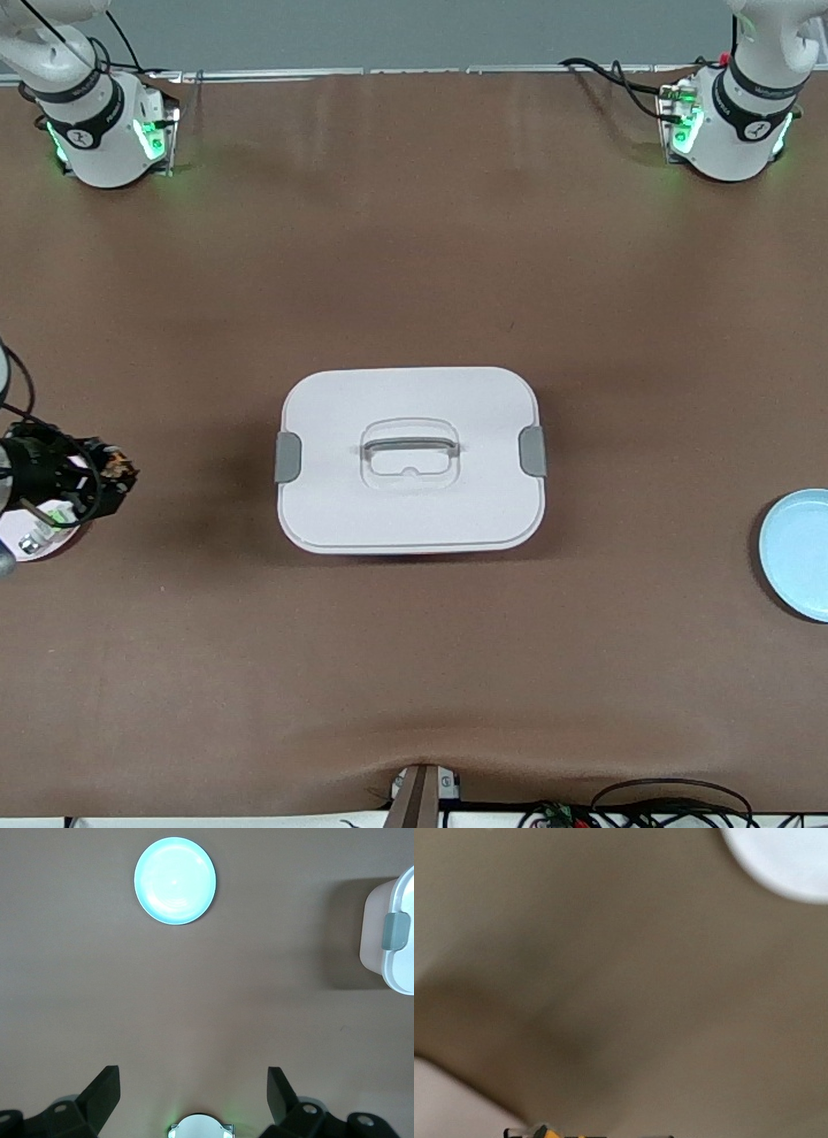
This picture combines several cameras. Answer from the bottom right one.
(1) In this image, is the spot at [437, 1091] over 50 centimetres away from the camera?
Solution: no
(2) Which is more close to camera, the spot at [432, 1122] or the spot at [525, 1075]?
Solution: the spot at [432, 1122]
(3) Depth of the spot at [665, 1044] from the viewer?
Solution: 37.1 centimetres
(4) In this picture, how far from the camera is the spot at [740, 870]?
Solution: 29.3 centimetres
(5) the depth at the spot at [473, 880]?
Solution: 29.6 centimetres
